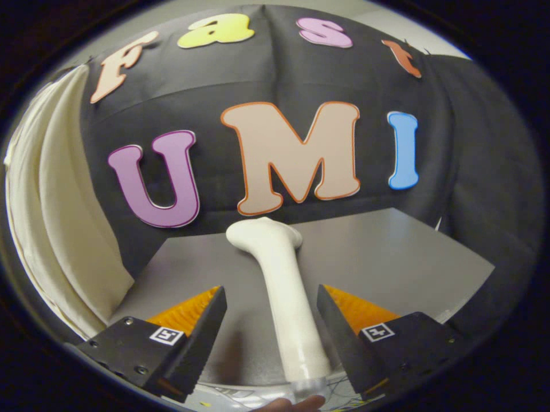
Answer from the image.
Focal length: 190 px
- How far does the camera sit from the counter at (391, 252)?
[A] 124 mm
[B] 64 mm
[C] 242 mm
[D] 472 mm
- C
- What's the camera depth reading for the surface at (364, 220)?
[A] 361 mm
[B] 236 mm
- A
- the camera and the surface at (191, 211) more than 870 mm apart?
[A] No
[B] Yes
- A
